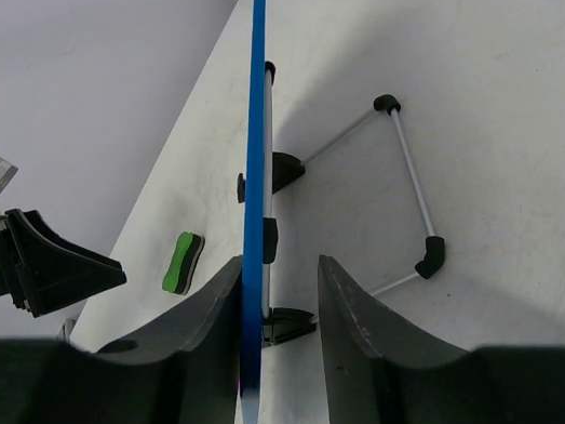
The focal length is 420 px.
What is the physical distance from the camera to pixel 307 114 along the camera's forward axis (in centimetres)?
42.6

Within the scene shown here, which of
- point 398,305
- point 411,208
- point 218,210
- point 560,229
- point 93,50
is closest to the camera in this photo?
point 560,229

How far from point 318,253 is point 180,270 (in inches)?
8.11

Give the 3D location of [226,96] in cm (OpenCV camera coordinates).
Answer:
(-8.2, -16.8, 61.8)

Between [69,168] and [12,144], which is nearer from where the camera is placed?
[12,144]

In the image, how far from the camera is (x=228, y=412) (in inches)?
3.99

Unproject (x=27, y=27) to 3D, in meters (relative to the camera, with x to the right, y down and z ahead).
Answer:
(-0.396, -0.286, 0.655)

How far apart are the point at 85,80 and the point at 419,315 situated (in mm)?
688

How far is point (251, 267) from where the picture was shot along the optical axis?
117 mm

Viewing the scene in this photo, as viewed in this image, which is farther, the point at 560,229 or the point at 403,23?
the point at 403,23

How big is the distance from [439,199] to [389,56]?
157 millimetres

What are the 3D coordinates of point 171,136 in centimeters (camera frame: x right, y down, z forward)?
(-19.9, -13.4, 75.9)

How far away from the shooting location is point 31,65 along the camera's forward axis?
67.3 centimetres

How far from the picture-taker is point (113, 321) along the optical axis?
2.050 ft

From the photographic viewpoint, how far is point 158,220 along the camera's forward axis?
0.642m

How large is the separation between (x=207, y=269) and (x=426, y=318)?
27.7cm

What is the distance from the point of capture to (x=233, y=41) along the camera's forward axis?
691 mm

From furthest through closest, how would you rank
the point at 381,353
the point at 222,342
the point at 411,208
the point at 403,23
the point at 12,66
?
the point at 12,66 → the point at 403,23 → the point at 411,208 → the point at 222,342 → the point at 381,353

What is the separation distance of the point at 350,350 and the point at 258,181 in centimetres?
6.8

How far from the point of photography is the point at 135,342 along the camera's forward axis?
74mm

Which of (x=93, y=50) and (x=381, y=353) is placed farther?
(x=93, y=50)

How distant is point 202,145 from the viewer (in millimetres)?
617

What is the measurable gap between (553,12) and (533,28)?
0.013 metres
